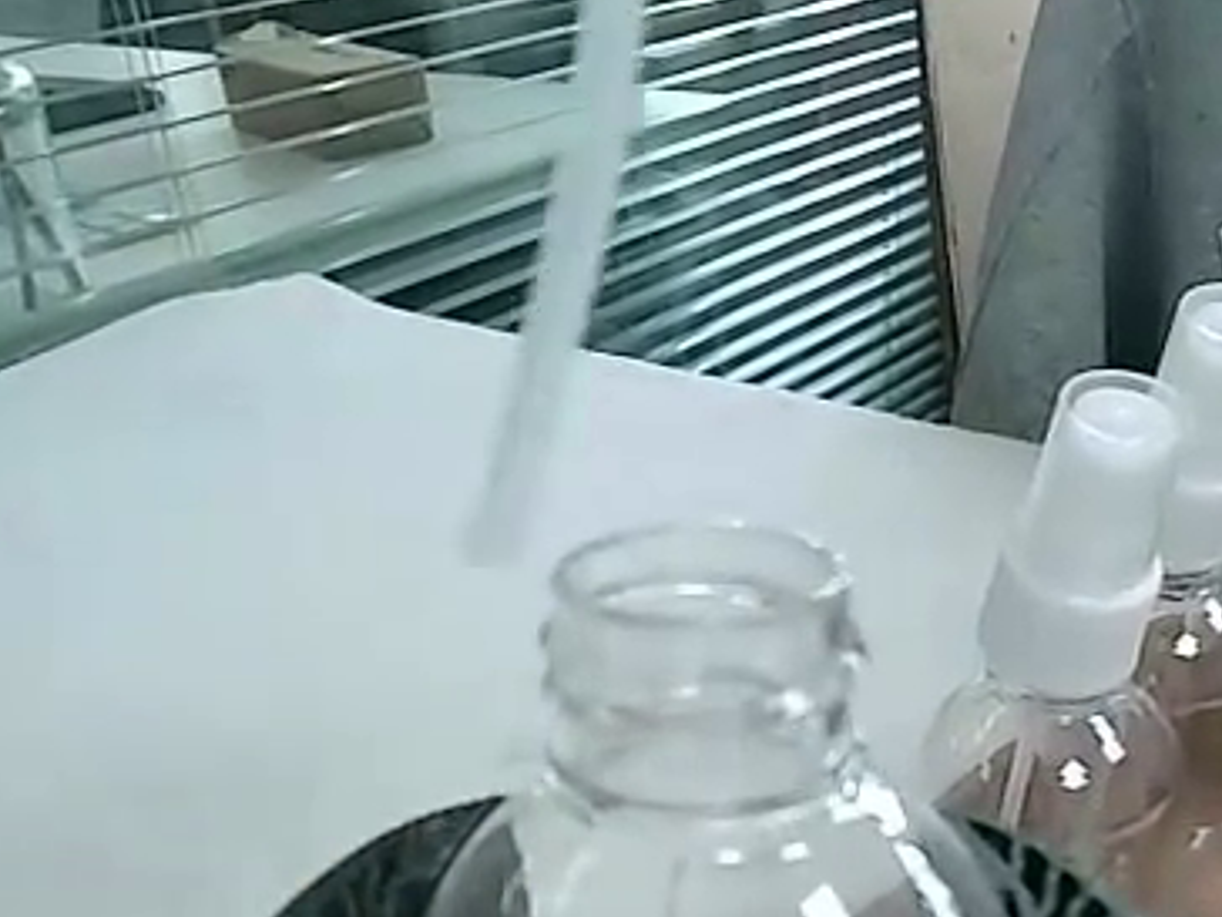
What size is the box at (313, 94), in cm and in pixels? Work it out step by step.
Physical size: about 11.4 cm
Edges: (223, 72), (431, 124)
Size in the image = sqrt((431 - 223)^2 + (124 - 72)^2) = 214 px
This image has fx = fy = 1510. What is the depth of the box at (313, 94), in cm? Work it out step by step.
Depth = focal length * physical size / size in the image = 1510 * 11.4 / 214 = 80.4 cm
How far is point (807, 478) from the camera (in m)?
0.510
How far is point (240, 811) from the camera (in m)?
0.379
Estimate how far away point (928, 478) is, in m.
0.501
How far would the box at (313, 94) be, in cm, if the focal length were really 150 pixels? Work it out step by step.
Depth = focal length * physical size / size in the image = 150 * 11.4 / 214 = 8.0 cm
